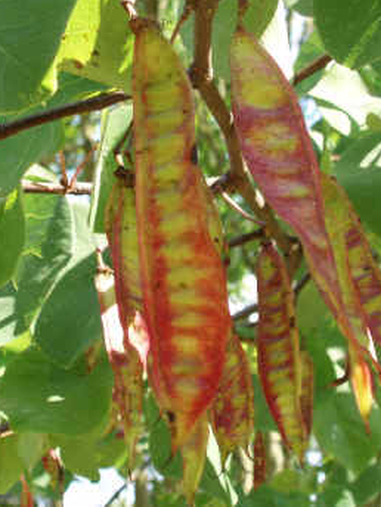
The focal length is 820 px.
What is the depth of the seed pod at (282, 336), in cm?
23.5
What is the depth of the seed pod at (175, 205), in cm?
15.4
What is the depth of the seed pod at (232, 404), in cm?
23.2
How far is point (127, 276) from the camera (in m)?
0.185
